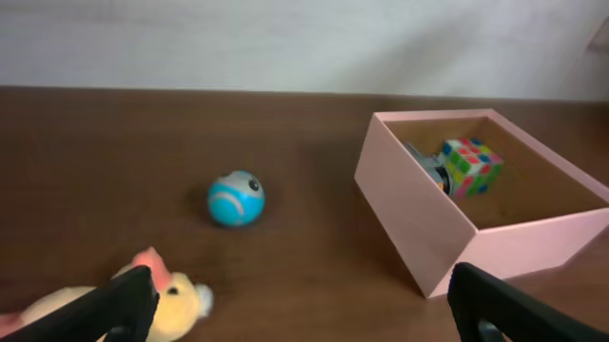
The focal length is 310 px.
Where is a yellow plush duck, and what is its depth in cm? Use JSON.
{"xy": [185, 297], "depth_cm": 22.8}
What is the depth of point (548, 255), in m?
0.316
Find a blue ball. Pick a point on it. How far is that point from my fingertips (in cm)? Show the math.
Where the fingertips would meet: pixel (302, 280), depth ≈ 9.5 cm
Blue ball: pixel (235, 195), depth ≈ 30.2 cm
Forward = object depth - fingertip depth = 30.2 - 9.5 = 20.7 cm
Right of the fingertips ≈ -6.8 cm
Down from the fingertips ≈ -1.1 cm
Total distance = sqrt(forward^2 + right^2 + down^2) = sqrt(20.7^2 + (-6.8)^2 + (-1.1)^2) = 21.8 cm
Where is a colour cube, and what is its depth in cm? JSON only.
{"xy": [472, 161], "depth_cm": 39.3}
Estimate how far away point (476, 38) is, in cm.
62.9
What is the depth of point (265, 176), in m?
0.411
